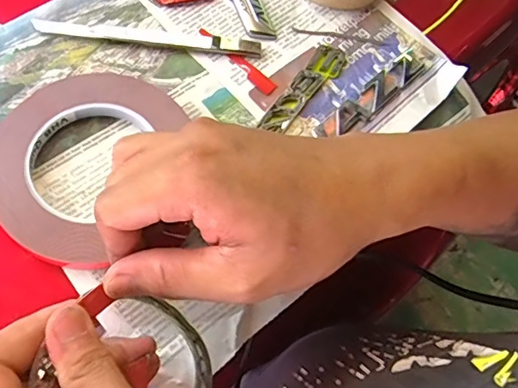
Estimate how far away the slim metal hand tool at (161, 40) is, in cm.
36.6
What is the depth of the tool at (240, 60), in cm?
36.5
